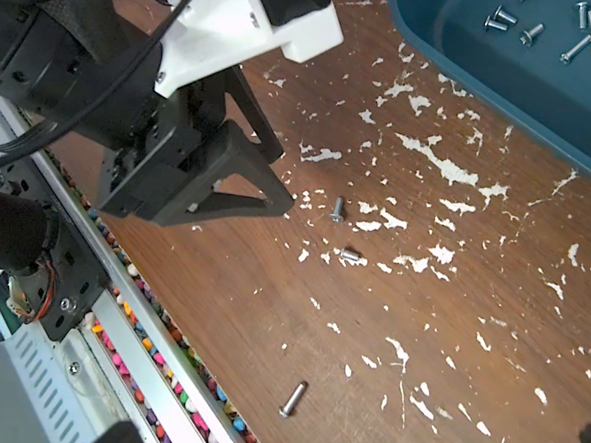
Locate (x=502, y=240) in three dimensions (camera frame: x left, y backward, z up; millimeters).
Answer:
(-133, -286, -11)

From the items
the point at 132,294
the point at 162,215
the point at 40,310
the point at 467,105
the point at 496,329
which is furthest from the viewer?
the point at 40,310

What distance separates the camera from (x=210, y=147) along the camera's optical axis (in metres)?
0.24

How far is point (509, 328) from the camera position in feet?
0.91

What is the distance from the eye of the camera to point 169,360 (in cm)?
39.4

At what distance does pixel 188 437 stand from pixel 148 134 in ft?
0.76

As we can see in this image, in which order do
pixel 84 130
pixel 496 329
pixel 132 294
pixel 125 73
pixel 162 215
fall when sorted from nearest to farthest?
pixel 125 73
pixel 84 130
pixel 162 215
pixel 496 329
pixel 132 294

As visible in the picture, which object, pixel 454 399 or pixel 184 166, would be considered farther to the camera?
pixel 454 399

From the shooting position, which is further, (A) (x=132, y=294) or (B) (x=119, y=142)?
(A) (x=132, y=294)

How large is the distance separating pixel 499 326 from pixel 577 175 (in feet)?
0.33

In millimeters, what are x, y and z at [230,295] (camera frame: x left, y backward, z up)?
(47, -379, -52)

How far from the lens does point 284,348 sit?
0.35m

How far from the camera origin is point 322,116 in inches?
14.52

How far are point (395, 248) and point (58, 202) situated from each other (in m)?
0.34

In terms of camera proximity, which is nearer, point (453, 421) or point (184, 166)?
point (184, 166)

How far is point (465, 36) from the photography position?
320mm

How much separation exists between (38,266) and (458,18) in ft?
1.35

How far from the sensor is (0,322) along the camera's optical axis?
48.6 centimetres

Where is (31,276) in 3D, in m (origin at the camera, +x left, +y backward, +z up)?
(0.232, -0.464, -0.044)

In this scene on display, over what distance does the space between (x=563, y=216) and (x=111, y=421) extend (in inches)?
14.22

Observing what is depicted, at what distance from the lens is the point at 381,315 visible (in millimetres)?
317

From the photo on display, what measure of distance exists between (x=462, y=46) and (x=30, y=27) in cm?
26.0

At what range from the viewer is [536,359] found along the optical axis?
266mm
